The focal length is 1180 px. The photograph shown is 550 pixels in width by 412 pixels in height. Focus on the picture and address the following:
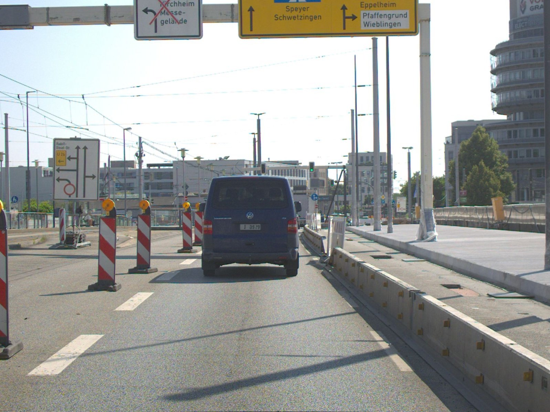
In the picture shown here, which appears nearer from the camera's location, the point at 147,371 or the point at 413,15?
the point at 147,371

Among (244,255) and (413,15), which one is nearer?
(244,255)

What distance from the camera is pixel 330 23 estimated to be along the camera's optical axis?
3794 cm

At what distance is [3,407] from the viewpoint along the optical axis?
8410 mm

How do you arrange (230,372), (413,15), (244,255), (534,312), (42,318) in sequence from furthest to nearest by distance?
(413,15)
(244,255)
(534,312)
(42,318)
(230,372)

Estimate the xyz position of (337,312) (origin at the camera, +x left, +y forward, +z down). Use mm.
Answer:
(-818, 15466, 1397)

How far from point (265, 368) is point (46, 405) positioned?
2.36m

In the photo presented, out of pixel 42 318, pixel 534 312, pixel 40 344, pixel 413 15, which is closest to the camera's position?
pixel 40 344

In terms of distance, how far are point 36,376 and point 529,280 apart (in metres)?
11.8

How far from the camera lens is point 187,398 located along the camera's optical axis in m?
8.78

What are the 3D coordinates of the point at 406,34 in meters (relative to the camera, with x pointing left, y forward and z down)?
(-4.22, 37.97, -5.50)

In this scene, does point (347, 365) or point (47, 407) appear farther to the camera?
point (347, 365)

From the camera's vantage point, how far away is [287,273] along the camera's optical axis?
852 inches

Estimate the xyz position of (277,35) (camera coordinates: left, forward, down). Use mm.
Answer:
(-84, 37997, -5487)

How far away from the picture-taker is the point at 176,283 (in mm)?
20642

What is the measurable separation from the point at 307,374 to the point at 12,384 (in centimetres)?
245

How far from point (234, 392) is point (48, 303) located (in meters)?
8.18

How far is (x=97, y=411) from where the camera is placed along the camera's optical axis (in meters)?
8.32

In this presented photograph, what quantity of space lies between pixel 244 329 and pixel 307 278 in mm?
8528

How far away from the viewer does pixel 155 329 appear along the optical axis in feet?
44.0

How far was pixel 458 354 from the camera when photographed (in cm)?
981

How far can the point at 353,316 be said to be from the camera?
15.0m

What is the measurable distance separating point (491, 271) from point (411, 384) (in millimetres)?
14281
